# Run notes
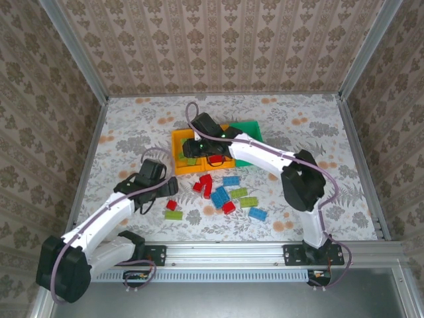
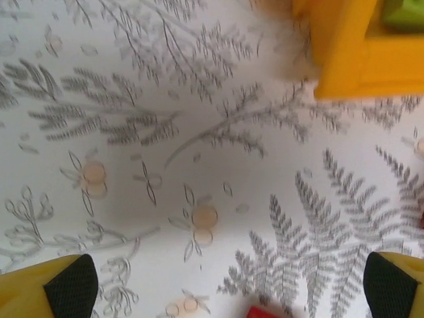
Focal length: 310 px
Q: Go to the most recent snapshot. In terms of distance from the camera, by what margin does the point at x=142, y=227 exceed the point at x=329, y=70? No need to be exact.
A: 3 cm
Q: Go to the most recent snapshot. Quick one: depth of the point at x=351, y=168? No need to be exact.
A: 16 cm
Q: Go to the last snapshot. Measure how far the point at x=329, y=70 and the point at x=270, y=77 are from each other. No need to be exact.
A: 4 cm
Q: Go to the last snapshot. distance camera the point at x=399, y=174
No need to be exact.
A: 17 cm
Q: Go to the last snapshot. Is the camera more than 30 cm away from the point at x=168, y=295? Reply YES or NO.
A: NO
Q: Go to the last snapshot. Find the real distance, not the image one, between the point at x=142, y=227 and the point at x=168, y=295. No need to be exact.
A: 4 cm
